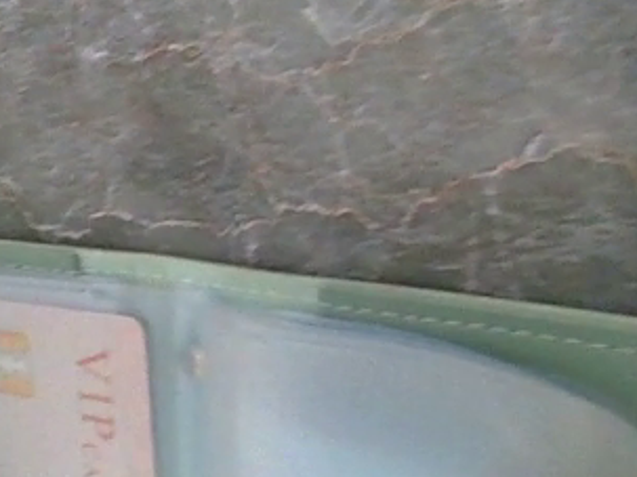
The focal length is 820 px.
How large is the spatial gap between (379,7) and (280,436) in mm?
64

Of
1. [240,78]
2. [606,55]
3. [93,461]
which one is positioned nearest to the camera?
[606,55]

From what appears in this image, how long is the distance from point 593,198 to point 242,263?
0.052 metres

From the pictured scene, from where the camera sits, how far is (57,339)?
139 mm

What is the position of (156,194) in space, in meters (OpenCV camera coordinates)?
(-0.026, -0.007, 0.129)

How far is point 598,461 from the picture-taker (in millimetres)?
108

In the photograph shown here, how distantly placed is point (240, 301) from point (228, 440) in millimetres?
22

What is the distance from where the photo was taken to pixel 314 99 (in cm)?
11.5

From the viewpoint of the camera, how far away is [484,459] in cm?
11.3

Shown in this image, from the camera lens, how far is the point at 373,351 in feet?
0.384

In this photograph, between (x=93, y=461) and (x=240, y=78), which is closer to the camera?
(x=240, y=78)

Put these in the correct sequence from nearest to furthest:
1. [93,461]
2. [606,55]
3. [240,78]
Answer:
[606,55]
[240,78]
[93,461]

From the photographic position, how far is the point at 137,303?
13.2 cm

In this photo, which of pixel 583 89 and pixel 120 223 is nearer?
pixel 583 89

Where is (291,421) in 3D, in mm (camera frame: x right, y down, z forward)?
(-4, 27, 123)

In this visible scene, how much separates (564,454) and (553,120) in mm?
44

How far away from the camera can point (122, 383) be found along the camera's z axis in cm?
13.5

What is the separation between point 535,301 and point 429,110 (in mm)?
28

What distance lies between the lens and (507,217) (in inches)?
4.20

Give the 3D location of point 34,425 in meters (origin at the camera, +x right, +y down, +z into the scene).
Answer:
(-0.051, 0.033, 0.146)

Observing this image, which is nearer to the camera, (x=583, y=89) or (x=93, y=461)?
(x=583, y=89)

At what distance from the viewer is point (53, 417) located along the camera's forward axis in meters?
0.143

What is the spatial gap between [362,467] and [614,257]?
0.047 m
